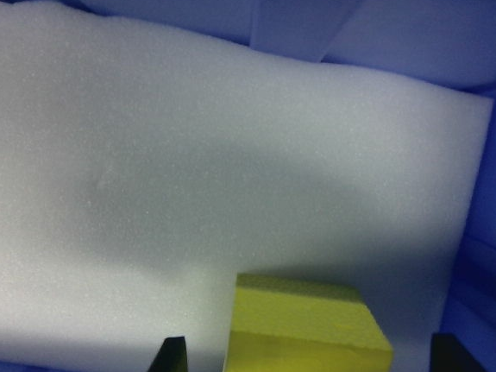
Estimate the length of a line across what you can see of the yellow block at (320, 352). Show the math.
Actual size: about 6.2 cm
Endpoints: (229, 339), (391, 362)
Size in pixels = sqrt((391 - 229)^2 + (362 - 339)^2) = 164 px
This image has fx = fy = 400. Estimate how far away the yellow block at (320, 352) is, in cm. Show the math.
Depth = focal length * actual size / size in pixels = 400 * 6.2 / 164 = 15.1 cm
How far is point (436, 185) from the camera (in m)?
0.197
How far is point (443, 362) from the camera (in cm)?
13.0
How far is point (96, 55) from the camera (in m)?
0.177
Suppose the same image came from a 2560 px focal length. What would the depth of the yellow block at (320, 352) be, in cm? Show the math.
Depth = focal length * actual size / size in pixels = 2560 * 6.2 / 164 = 96.8 cm
